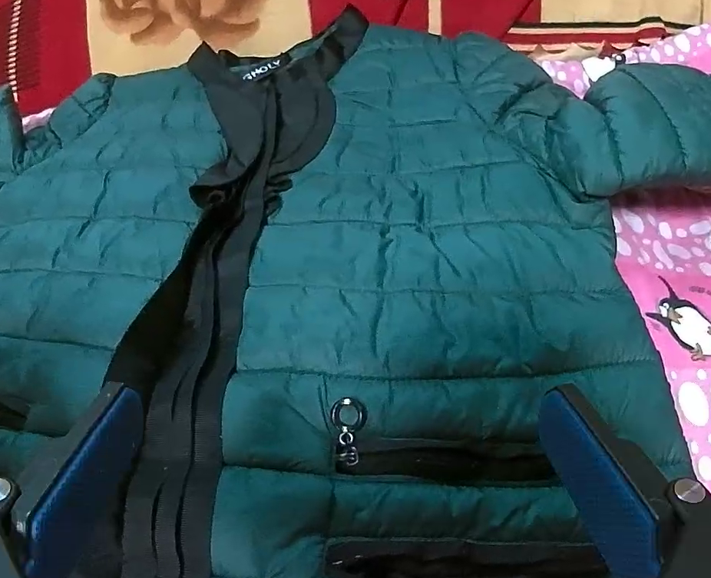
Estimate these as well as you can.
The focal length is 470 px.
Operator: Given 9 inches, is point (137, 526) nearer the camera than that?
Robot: Yep
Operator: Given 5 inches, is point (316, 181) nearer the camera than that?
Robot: Nope
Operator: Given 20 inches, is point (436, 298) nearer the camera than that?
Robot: Yep
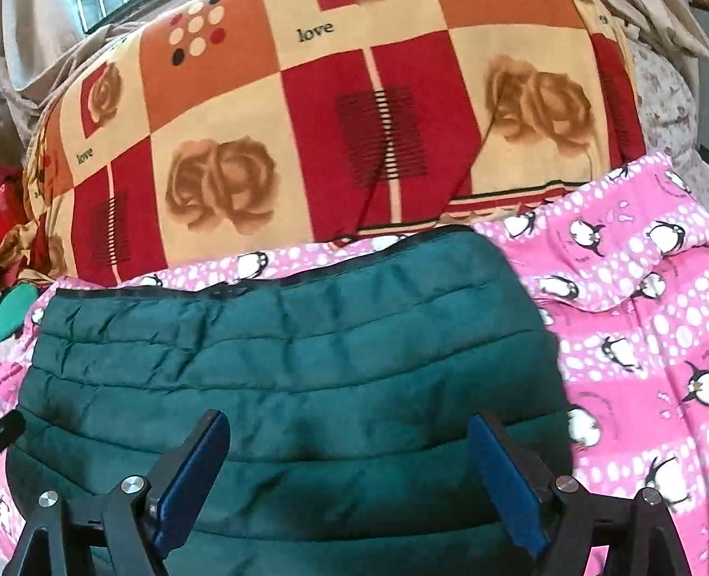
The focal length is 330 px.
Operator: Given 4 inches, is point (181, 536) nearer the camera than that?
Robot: Yep
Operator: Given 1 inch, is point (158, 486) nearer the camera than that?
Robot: Nope
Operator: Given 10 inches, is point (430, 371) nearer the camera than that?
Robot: Yep
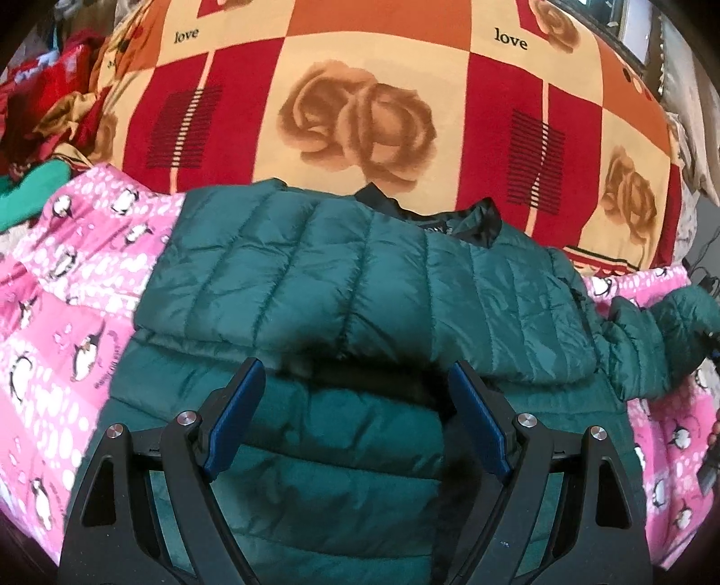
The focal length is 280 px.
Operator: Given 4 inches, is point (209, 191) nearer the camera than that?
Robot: Nope
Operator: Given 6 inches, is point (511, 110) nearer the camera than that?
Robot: Nope
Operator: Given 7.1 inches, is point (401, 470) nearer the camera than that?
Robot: Yep
